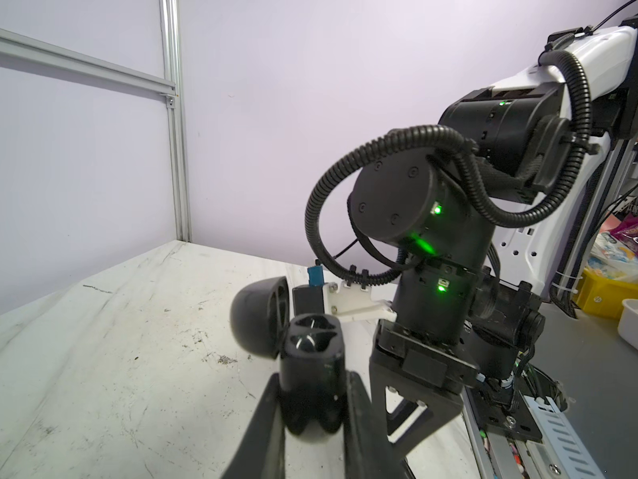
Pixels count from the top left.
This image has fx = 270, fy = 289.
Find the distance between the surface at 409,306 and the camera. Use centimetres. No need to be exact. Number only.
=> 21
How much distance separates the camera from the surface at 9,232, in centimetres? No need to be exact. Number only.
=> 44
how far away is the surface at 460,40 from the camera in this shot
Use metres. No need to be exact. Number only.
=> 0.56
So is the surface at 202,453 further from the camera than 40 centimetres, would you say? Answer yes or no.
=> no
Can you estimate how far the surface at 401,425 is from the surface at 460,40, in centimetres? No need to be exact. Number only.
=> 67
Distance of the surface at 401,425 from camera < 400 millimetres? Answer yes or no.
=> yes
